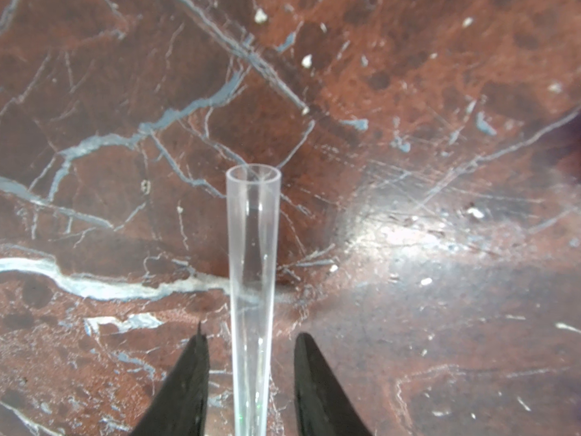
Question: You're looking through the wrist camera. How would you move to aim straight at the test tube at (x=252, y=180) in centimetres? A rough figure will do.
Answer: Move the gripper 0cm to the right and 5cm up.

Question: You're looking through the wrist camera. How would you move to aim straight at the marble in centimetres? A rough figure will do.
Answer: Move the gripper 5cm to the left and 8cm up.

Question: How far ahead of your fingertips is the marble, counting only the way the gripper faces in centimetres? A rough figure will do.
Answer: Looks like 2cm.

